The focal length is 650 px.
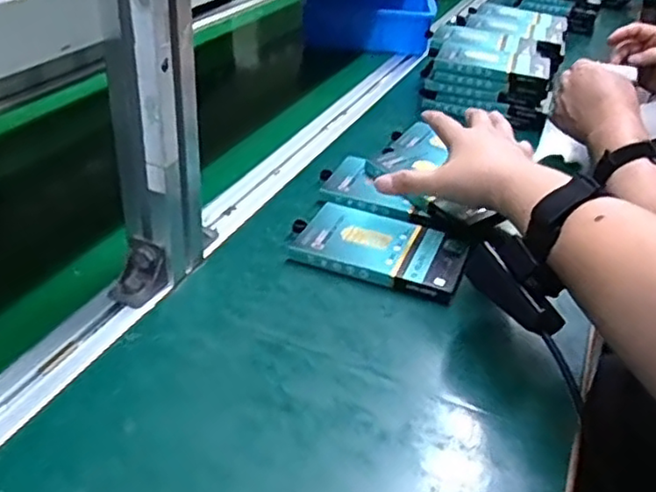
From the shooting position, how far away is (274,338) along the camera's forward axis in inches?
18.33

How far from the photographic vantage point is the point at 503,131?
1.793ft

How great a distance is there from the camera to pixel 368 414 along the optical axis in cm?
40.8

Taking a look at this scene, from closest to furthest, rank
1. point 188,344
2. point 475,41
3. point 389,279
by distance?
point 188,344 < point 389,279 < point 475,41

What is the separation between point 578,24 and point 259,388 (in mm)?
1008

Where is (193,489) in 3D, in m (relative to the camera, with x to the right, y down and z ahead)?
(-0.073, 0.132, 0.362)

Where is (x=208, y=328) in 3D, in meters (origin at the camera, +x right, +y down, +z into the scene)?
(-0.085, 0.059, 0.472)

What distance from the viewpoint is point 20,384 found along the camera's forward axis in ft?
1.386

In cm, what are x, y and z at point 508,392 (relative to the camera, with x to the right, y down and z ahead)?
(12.2, 9.9, 44.0)

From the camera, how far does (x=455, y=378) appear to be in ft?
1.446

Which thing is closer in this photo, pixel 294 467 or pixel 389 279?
pixel 294 467

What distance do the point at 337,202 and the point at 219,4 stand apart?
2.395 feet

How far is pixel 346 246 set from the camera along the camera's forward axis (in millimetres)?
537

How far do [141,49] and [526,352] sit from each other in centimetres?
33.6

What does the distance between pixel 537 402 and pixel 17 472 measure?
31.6cm

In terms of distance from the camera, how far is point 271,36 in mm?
1285

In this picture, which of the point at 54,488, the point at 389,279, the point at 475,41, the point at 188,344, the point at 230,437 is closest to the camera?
the point at 54,488

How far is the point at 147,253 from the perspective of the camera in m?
0.487

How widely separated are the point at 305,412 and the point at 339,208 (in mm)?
222

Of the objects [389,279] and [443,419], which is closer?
[443,419]

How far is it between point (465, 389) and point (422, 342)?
0.049 m

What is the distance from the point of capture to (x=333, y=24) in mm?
993
